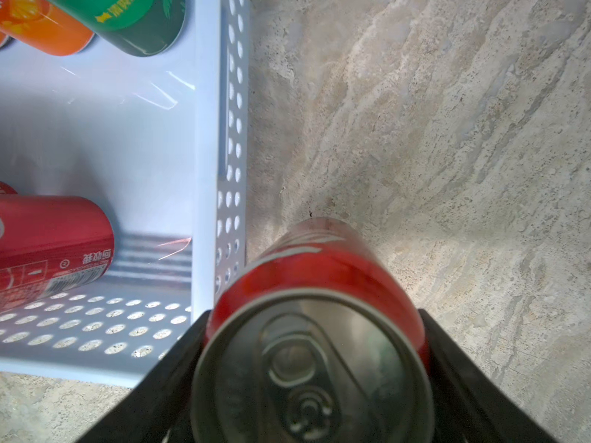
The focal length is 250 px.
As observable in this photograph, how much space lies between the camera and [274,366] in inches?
2.44

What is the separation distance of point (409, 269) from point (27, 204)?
258 millimetres

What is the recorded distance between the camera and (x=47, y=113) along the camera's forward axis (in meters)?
0.211

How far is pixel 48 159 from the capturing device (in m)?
0.212

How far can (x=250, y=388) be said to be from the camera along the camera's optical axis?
0.208 feet

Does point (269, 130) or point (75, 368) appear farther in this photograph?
point (269, 130)

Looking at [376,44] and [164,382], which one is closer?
[164,382]

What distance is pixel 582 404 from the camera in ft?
0.547

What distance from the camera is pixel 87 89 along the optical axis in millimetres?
207

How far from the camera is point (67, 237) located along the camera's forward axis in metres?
0.179

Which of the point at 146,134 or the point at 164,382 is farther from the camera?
the point at 146,134

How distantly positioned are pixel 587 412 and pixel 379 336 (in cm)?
23.9

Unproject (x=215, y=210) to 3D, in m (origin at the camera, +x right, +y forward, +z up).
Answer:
(-0.038, 0.123, 0.005)

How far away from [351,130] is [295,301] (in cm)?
15.0

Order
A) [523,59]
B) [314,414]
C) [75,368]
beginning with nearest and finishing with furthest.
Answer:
[314,414]
[75,368]
[523,59]

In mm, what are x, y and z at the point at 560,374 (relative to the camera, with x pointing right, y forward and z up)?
(191, 169, -103)

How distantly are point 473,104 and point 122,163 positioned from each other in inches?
10.58

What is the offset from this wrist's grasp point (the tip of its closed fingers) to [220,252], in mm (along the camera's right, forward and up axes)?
(-45, 37, 35)

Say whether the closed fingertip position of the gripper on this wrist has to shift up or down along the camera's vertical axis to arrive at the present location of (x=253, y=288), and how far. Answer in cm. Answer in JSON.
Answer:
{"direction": "up", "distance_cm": 3.4}

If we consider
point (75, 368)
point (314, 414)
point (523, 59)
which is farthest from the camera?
point (523, 59)

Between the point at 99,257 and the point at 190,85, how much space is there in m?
0.140

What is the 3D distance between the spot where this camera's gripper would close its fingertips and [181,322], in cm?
11.5

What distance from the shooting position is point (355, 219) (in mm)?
182

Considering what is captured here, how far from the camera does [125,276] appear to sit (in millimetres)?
207

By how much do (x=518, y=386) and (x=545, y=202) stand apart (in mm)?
126

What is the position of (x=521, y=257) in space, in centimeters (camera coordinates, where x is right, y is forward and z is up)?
(16.5, 17.2, -2.5)

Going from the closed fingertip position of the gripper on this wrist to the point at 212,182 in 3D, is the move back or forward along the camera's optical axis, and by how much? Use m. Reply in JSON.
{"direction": "forward", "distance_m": 0.025}
